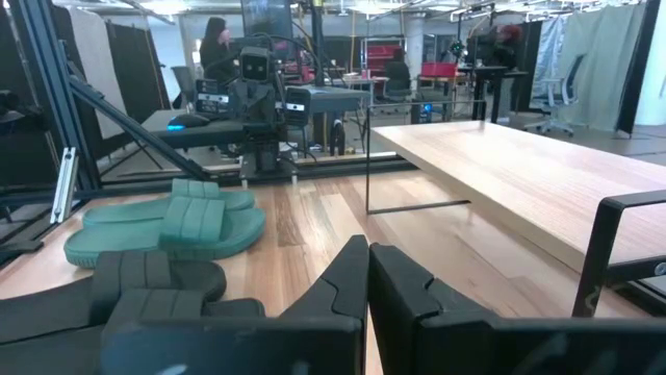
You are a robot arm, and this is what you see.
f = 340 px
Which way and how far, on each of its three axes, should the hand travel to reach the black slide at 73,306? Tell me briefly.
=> 10.4 inches left, 6.5 inches down and 6.7 inches forward from the fingertips.
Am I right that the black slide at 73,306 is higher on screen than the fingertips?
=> No.
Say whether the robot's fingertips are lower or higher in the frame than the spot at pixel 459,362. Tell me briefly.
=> The robot's fingertips are higher in the frame.
